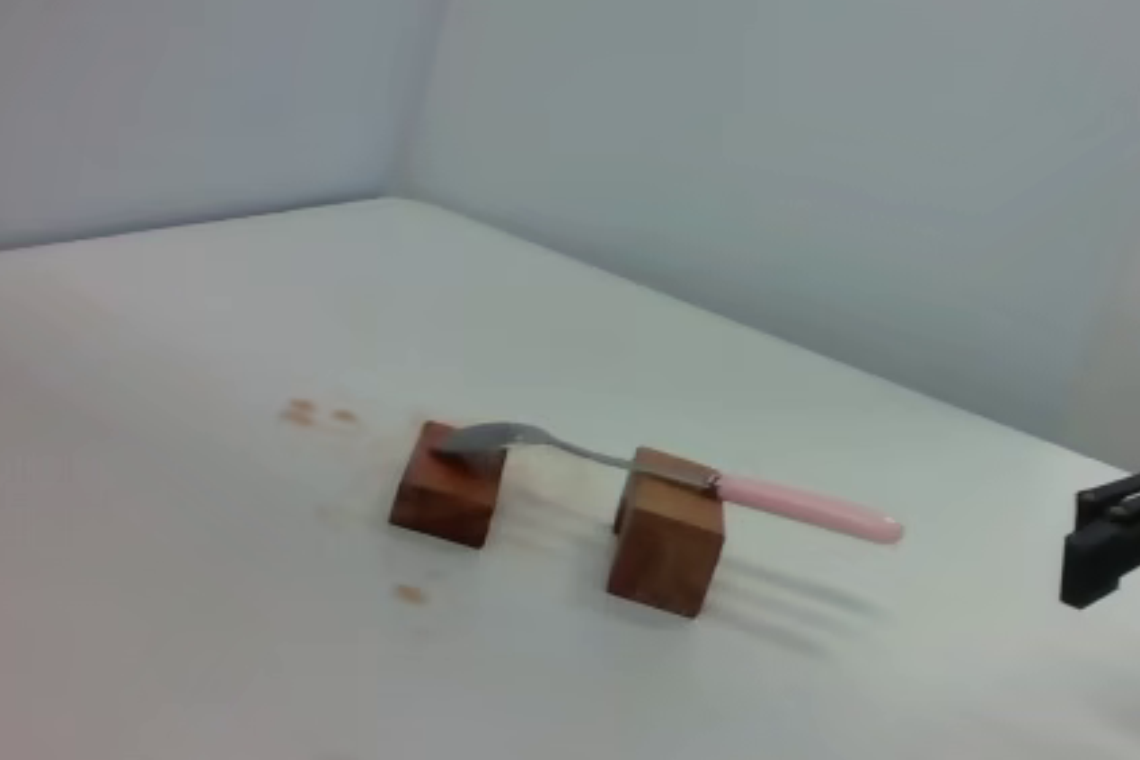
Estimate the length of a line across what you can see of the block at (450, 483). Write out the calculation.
Physical size ~ 2.9 cm
Edges: (405, 471), (496, 496)
Size in pixels = sqrt((496 - 405)**2 + (496 - 471)**2) = 94 px
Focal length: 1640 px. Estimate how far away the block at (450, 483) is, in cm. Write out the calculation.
Distance from the camera = focal length * physical size / size in pixels = 1640 * 2.9 / 94 = 50.6 cm
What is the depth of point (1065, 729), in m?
0.510
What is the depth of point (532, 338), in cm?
74.1
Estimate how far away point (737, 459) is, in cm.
66.5
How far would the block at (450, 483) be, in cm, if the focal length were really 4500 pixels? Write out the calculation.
Distance from the camera = focal length * physical size / size in pixels = 4500 * 2.9 / 94 = 138.8 cm
